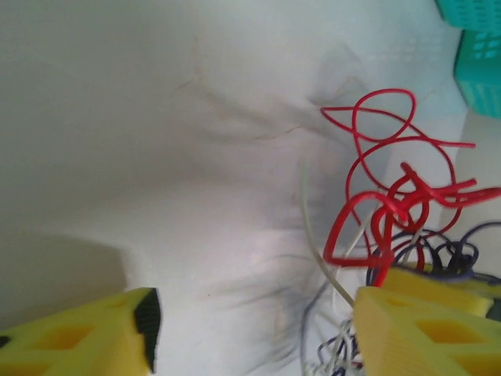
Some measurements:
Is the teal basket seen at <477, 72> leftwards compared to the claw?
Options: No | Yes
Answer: No
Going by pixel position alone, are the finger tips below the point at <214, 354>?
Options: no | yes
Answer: no
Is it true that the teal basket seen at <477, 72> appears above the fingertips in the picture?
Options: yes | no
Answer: yes
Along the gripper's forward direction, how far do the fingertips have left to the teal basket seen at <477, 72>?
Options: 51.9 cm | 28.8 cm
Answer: 28.8 cm
